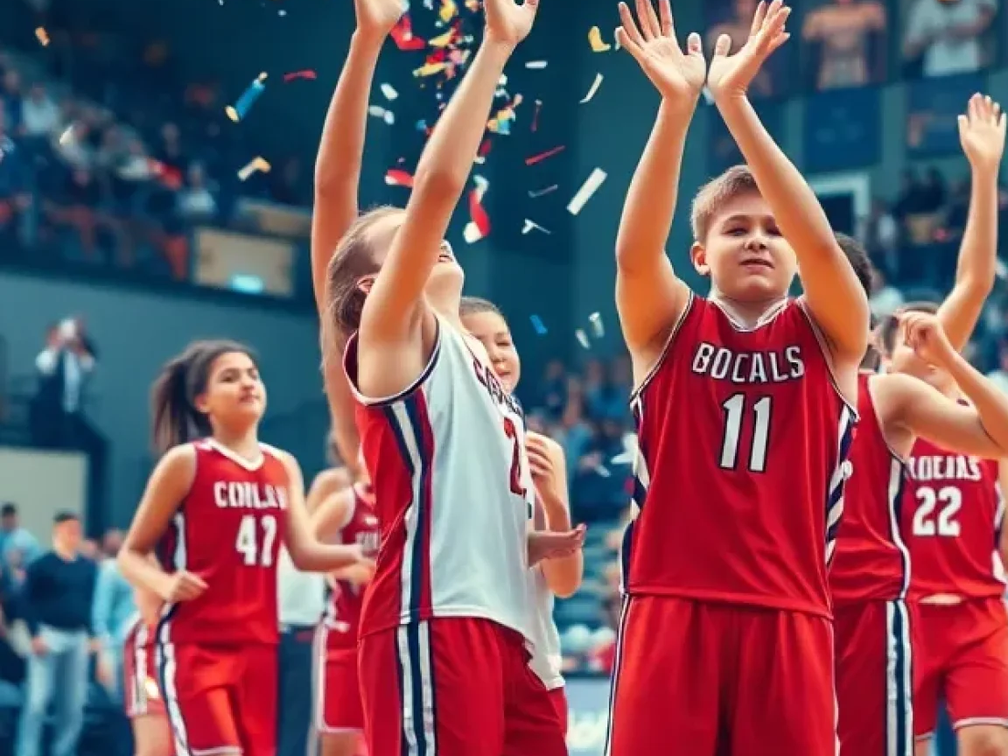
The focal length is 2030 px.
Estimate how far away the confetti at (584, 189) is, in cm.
646.7
